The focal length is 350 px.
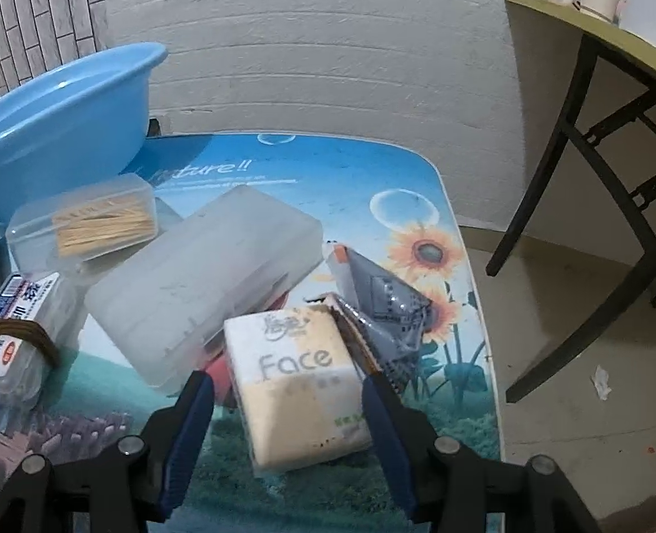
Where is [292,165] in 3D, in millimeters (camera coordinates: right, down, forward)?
(-27, -81, 267)

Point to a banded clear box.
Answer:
(17,324)

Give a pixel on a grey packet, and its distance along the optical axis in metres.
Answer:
(383, 301), 0.141 metres

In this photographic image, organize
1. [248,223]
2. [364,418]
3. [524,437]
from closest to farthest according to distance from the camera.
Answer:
[364,418] < [248,223] < [524,437]

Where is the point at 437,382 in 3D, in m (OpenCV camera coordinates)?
(0.052, 0.053, 0.149)

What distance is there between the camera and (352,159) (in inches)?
10.97

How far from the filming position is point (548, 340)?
0.808m

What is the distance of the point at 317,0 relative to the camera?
558 millimetres

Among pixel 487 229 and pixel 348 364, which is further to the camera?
pixel 487 229

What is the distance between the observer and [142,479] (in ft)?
0.194

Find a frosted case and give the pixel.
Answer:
[203,279]

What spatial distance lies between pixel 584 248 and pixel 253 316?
1.195 metres

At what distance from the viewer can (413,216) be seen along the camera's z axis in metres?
0.231

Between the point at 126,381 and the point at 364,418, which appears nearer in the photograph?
the point at 364,418

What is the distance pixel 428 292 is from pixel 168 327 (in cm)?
13.5

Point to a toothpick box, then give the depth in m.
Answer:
[90,228], 0.172 m

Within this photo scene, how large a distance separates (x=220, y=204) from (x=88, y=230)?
0.086 meters

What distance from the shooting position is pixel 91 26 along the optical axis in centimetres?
56.4

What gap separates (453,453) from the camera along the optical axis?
71 mm

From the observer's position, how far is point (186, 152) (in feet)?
0.916

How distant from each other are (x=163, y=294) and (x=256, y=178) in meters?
0.141
